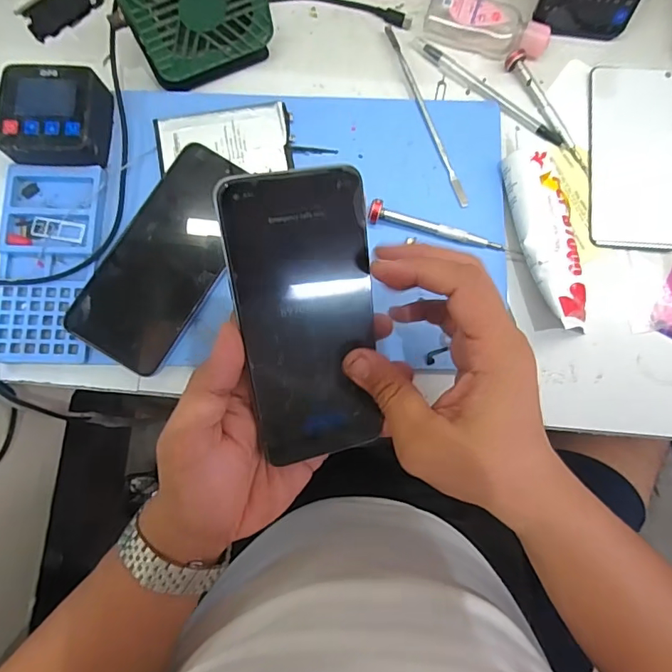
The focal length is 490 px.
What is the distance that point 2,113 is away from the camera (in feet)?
1.19

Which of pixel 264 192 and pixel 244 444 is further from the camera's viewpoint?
pixel 244 444

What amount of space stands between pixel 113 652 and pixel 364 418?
20.6 cm

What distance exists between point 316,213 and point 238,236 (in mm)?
41

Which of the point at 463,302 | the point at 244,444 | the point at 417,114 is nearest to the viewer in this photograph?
the point at 463,302

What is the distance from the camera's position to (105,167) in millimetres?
385

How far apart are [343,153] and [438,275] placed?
19.6 cm

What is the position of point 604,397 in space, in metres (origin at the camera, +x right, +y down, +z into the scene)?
(0.203, 0.046, 0.359)

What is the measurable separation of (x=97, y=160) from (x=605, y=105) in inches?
16.13

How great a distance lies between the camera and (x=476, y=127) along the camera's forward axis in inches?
15.25

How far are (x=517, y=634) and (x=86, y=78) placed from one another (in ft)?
1.65

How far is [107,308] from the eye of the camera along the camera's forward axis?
0.36 metres

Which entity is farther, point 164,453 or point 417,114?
point 417,114

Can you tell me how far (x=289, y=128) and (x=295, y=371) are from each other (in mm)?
219

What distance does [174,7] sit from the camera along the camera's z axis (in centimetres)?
33.5

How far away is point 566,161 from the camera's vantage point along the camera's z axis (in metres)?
0.39

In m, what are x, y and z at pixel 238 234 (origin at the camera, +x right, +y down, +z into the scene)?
(-0.046, -0.048, 0.233)

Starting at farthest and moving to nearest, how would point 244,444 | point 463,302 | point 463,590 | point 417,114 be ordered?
point 417,114 → point 463,590 → point 244,444 → point 463,302

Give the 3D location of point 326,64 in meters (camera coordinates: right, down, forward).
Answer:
(-0.008, -0.231, 0.412)

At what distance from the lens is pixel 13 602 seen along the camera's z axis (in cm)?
42.6

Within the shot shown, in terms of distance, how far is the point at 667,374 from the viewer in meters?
0.36

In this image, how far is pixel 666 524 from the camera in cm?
105.6

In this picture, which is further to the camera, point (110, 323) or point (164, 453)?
point (110, 323)
